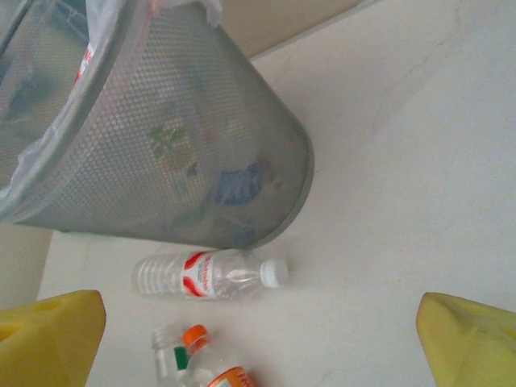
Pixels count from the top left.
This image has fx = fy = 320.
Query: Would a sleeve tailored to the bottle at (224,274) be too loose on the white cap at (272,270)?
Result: yes
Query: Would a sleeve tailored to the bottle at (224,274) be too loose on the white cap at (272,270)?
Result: yes
